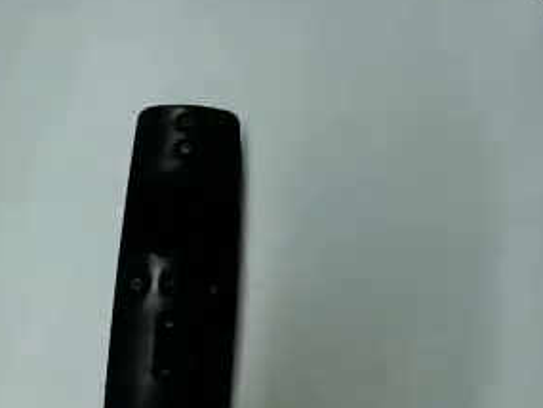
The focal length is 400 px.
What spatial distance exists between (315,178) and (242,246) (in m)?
0.041

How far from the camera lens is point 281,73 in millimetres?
176

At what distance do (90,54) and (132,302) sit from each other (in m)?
0.118

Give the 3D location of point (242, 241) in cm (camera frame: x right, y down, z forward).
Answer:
(-1.0, 1.3, 14.0)

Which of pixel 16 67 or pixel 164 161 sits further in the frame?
pixel 16 67

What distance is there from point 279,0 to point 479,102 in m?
0.121

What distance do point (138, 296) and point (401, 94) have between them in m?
0.155

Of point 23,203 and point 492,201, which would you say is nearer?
point 23,203

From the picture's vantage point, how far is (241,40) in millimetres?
180

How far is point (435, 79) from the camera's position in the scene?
0.666ft

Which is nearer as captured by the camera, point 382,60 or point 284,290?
point 284,290

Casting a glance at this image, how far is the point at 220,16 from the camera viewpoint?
185 millimetres

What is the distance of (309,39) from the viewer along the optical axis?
0.190 m

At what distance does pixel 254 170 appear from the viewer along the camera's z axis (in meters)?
0.152

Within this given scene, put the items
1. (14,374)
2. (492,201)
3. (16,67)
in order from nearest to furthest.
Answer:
(14,374), (16,67), (492,201)

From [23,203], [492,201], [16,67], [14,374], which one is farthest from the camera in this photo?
[492,201]

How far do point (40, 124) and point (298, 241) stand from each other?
110 mm

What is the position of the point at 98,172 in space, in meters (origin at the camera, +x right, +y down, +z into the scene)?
(-0.062, -0.013, 0.138)

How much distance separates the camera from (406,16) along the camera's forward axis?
223 millimetres

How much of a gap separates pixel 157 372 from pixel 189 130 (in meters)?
0.078

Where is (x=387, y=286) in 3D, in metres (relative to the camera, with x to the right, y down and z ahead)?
(0.045, 0.029, 0.146)

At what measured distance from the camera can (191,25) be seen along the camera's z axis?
0.178m

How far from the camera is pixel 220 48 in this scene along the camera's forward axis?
175 millimetres
